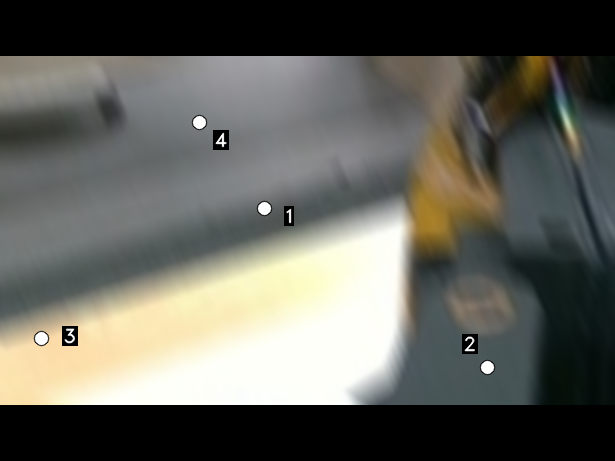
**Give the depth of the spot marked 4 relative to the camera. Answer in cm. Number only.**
195.6

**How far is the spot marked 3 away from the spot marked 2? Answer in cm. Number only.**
52.9

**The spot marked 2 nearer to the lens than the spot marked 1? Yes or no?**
Yes

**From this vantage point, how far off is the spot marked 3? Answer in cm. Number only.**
55.8

